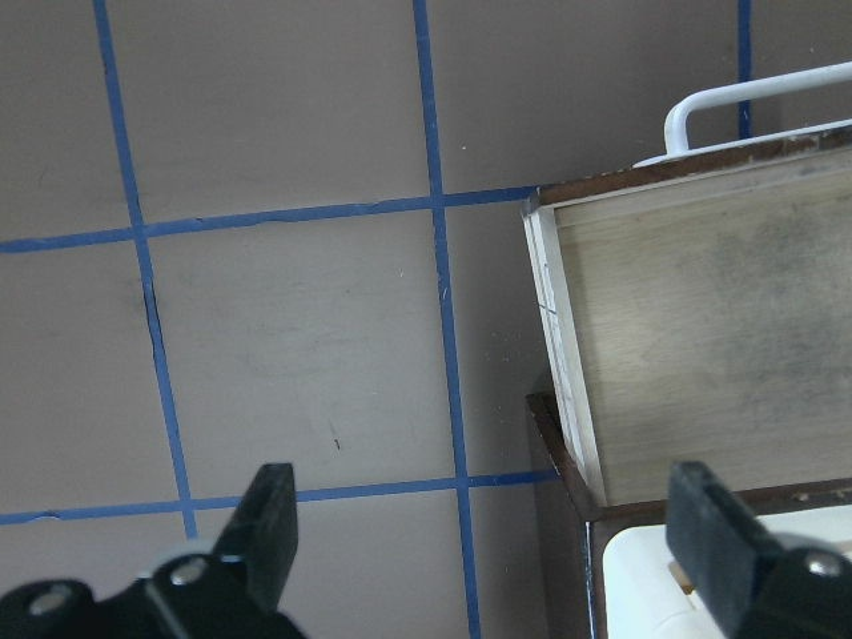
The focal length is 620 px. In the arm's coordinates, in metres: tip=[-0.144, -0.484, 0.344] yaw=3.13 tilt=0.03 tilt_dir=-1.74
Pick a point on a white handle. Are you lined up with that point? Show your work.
White handle: at (812, 79)
Where the gripper would land: (458, 291)
Error right in the image: about 0.189 m
Error up in the image: about 0.132 m
Image right, in the arm's axes = (cos(yaw), sin(yaw)) = (cos(3.13), sin(3.13)) = (-1.000, 0.012)
Image up, in the arm's axes = (-sin(yaw), cos(yaw)) = (-0.012, -1.000)
Move = error right * image right + error up * image up = 0.189 * (-1.000, 0.012) + 0.132 * (-0.012, -1.000) = (-0.191, -0.130) m
Target = tip + move = (-0.144, -0.484) + (-0.191, -0.130) = (-0.335, -0.614) m
Length of the move = sqrt((-0.191)^2 + (-0.130)^2) = 0.231 m
Lined up (within 0.02 m)? 0.231 >= 0.02, so no
